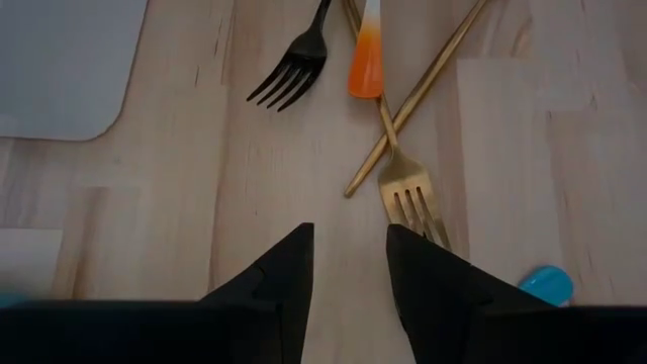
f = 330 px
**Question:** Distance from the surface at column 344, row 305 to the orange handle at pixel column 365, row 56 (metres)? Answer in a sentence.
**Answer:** In the real scene, the orange handle at pixel column 365, row 56 and the surface at column 344, row 305 are separated by 0.134m, point to point.

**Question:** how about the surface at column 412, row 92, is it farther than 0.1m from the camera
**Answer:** Yes.

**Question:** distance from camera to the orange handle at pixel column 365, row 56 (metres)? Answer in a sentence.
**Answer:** From where the picture was taken, the orange handle at pixel column 365, row 56 is about 0.179m away.

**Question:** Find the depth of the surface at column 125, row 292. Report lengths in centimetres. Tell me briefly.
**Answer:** The depth of the surface at column 125, row 292 is 18.0cm.

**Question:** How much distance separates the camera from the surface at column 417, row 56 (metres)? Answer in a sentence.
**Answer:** The estimated depth of the surface at column 417, row 56 from the camera is 0.196m.

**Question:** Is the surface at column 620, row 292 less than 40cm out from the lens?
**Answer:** Yes.

